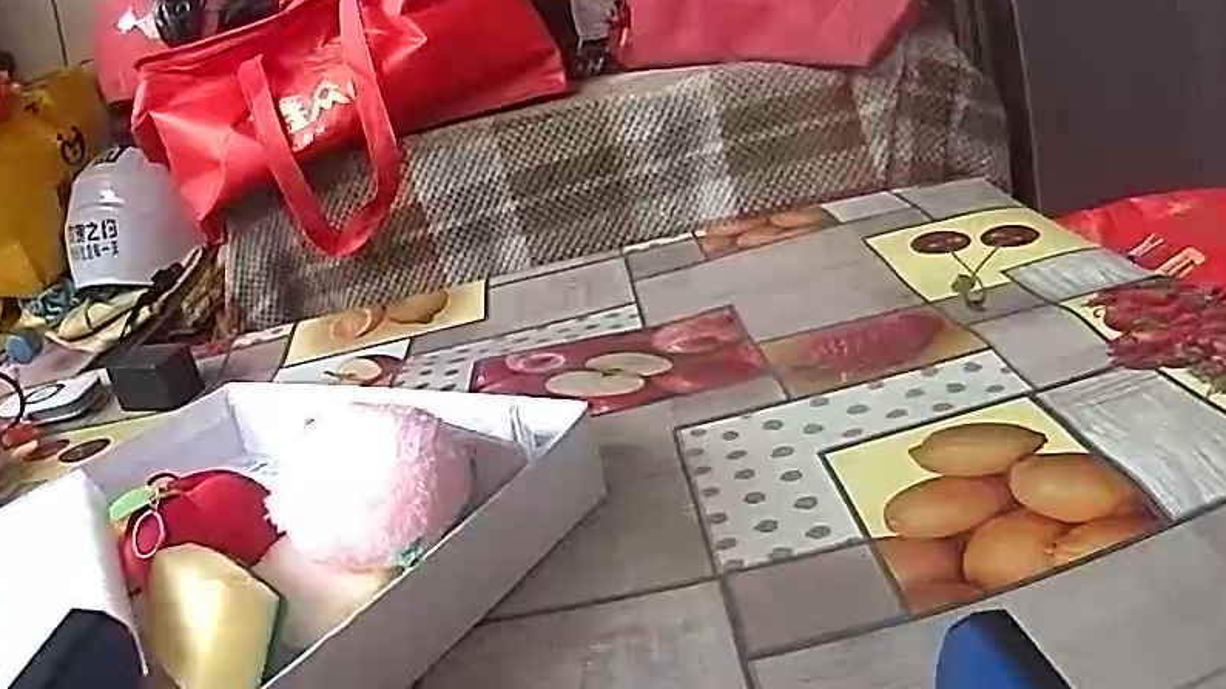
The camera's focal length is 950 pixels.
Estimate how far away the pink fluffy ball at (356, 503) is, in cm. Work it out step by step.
True span ≈ 6.5 cm
Edge pixels: (313, 558), (429, 413)
Span in the image = √((429 − 313)² + (558 − 413)²) = 186 px
Depth = focal length × true span ÷ span in the image = 950 × 6.5 ÷ 186 = 33.2 cm
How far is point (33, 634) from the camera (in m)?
0.28
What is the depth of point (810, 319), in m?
0.53
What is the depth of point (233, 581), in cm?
29.3
